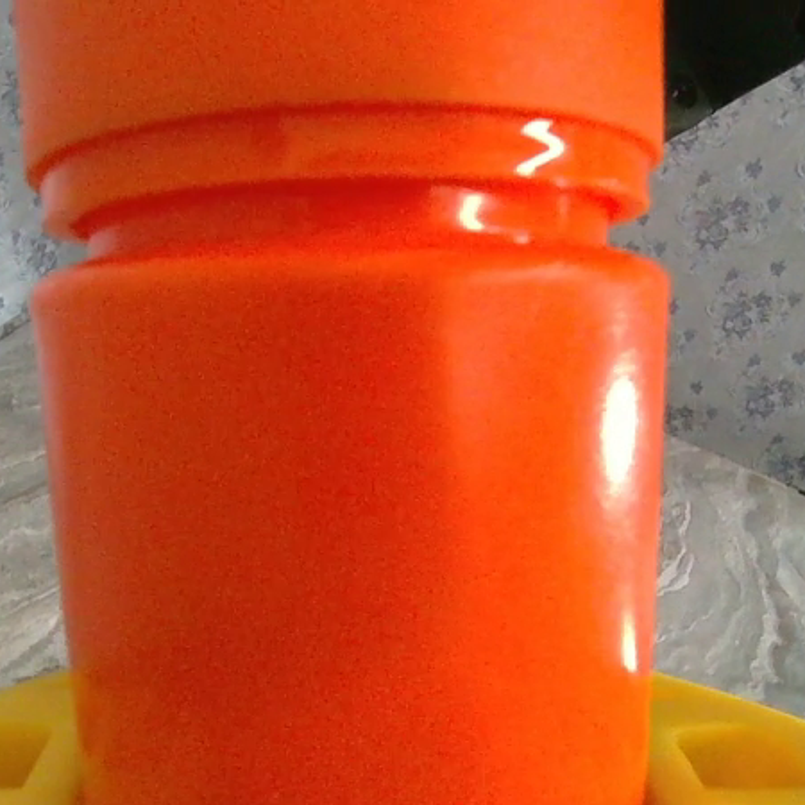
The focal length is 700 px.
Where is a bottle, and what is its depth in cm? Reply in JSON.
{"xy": [349, 539], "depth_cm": 4.7}
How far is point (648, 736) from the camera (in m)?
0.061
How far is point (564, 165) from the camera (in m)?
0.049
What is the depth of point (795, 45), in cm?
10.5
